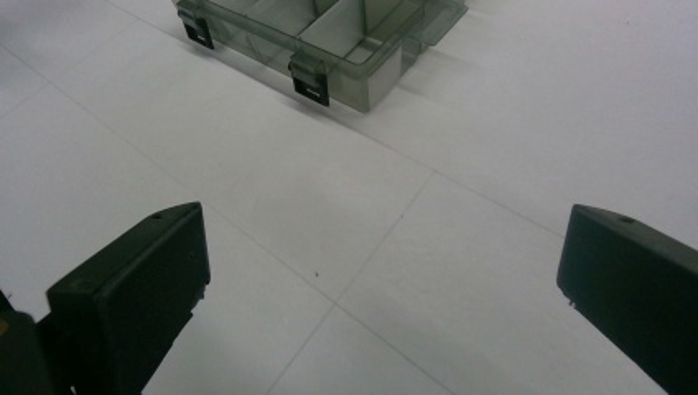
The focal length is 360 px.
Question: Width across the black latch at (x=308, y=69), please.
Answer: I'd say 3 centimeters.

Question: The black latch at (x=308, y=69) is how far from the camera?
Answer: Approximately 21 centimeters.

